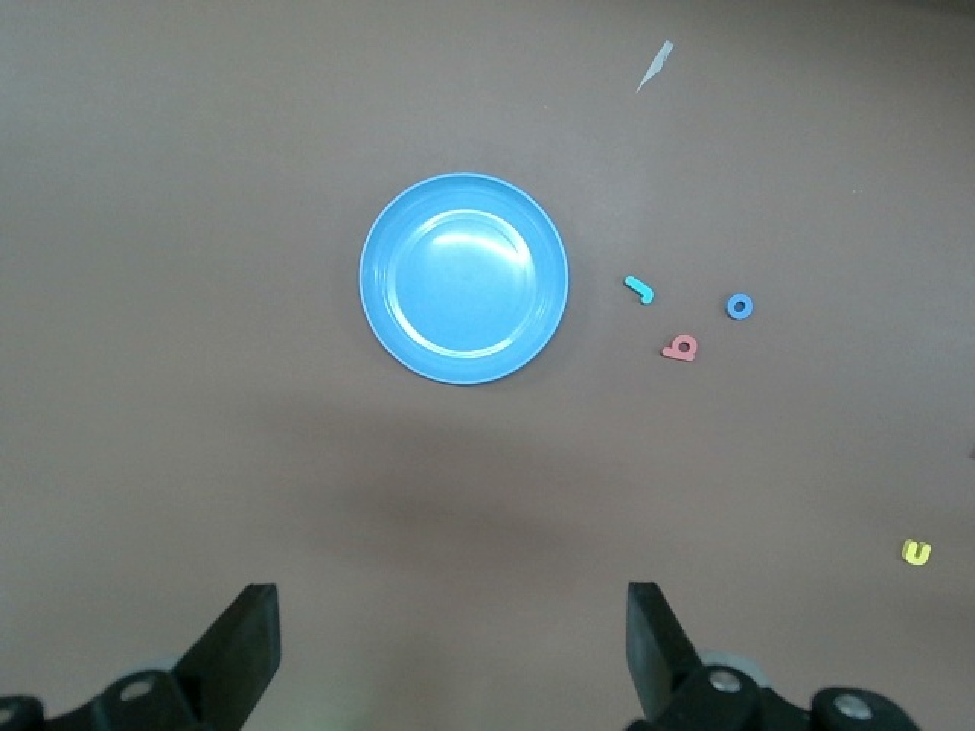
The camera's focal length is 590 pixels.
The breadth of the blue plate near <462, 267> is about 19.6 cm.
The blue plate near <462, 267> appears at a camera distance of 57.2 cm.
